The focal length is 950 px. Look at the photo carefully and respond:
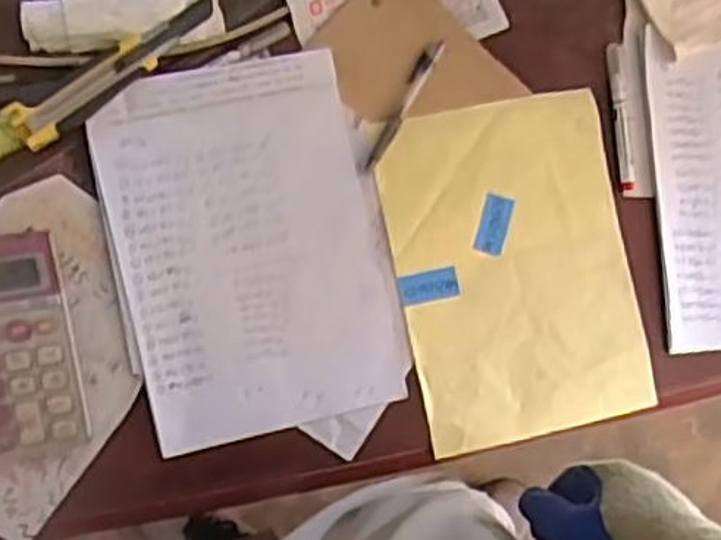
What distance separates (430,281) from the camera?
2.668ft

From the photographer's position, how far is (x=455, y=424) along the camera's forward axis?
80.2 centimetres

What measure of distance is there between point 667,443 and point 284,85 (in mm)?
918

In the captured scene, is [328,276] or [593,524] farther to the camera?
[328,276]

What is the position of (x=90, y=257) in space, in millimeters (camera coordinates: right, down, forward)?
(-219, -10, 769)

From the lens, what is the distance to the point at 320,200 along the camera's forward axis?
31.70 inches

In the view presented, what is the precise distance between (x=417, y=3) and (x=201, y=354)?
351mm

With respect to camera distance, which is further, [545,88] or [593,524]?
[545,88]

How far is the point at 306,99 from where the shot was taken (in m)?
0.802

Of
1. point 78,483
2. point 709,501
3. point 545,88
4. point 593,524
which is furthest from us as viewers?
point 709,501

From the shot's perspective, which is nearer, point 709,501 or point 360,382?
point 360,382

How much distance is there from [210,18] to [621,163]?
0.378 metres

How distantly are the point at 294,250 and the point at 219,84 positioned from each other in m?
0.149

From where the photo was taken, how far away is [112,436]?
0.757 meters

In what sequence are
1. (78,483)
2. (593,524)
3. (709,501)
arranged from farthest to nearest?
(709,501) > (78,483) > (593,524)

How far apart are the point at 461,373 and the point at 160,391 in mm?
253

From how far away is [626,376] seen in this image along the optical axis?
83.5 cm

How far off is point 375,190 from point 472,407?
0.668ft

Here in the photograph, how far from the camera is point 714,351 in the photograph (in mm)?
852

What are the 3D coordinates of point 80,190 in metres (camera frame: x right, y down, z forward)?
(-0.226, -0.064, 0.767)

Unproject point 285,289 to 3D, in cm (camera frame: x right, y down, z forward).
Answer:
(-6.3, 1.7, 79.6)

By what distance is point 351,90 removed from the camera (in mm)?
809

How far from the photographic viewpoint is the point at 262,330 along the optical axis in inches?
31.04
